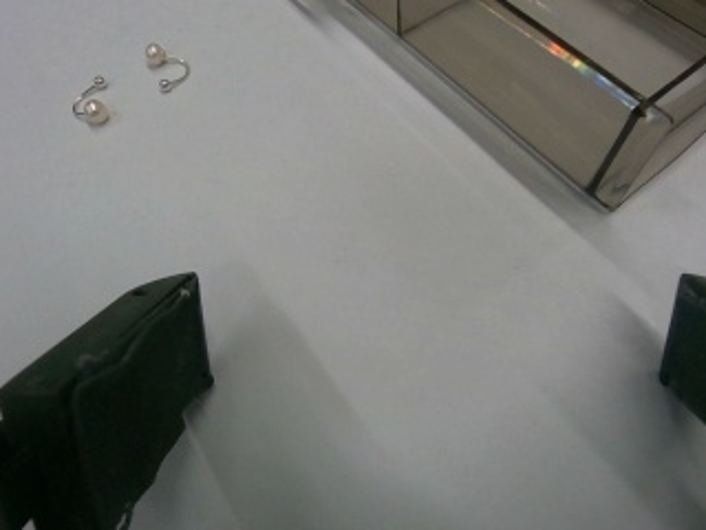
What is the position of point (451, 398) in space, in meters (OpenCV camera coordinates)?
(0.020, 0.027, 0.095)

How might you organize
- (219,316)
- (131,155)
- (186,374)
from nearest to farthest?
(186,374) → (219,316) → (131,155)

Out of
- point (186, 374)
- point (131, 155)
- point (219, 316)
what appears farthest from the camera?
point (131, 155)

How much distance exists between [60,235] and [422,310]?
8.8 cm

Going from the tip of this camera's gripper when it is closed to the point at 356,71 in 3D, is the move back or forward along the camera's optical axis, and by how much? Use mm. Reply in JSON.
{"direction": "forward", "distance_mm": 26}

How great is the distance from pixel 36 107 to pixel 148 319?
0.102 metres

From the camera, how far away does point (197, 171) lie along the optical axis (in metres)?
0.125

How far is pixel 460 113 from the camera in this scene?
0.418ft

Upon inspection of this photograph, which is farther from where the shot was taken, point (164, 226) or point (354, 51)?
point (354, 51)

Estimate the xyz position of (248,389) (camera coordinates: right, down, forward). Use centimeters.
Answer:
(-2.1, 2.5, 9.9)

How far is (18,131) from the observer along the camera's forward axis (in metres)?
0.135

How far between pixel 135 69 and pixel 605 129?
0.418 ft

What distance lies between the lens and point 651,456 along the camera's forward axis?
0.087m

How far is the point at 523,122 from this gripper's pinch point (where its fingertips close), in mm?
51

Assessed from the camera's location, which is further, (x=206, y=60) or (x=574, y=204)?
(x=206, y=60)

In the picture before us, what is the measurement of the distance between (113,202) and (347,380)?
0.242 feet

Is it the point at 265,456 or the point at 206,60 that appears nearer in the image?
the point at 265,456

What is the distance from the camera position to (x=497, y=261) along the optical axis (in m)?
0.108

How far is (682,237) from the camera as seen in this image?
0.351 ft

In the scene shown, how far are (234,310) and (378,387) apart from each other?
0.036m

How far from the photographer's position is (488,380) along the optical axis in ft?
0.315

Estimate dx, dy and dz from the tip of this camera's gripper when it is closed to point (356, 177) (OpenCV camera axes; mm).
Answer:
(-17, -30, 9)

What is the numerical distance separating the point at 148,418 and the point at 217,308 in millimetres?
39

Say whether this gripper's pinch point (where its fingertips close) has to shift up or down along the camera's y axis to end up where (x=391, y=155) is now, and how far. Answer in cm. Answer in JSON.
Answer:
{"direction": "up", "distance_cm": 3.7}

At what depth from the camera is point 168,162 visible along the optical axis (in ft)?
0.416

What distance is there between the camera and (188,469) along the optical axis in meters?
0.093

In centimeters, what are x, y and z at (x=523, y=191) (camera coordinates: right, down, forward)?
(4.2, -1.8, 11.5)
